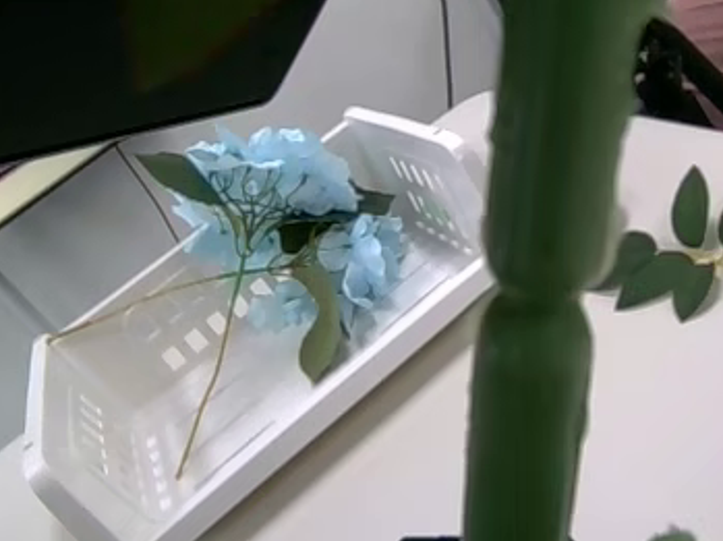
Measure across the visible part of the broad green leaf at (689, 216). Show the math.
Actual span ≈ 5.2 cm
Opposite edges: (689, 173), (689, 245)
Apparent span = 245 - 173 = 72 px
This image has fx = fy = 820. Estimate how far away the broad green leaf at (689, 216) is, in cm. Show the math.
Distance = focal length * actual span / apparent span = 820 * 5.2 / 72 = 59.2 cm
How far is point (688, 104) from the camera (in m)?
1.057
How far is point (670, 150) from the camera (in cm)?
67.5
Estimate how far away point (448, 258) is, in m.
0.705
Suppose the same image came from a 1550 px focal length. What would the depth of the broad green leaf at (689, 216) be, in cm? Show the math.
Distance = focal length * actual span / apparent span = 1550 * 5.2 / 72 = 111.9 cm
